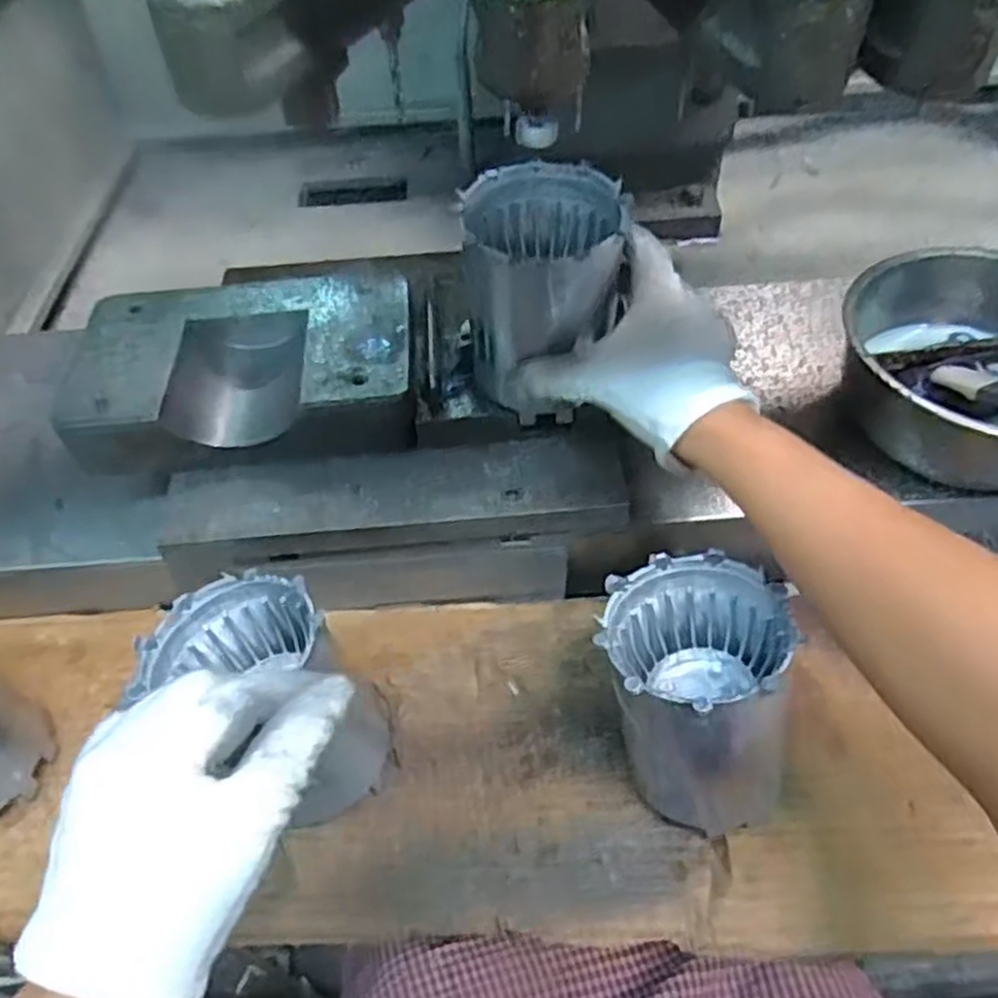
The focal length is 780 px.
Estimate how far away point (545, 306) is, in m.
0.422
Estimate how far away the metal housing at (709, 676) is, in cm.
42.3
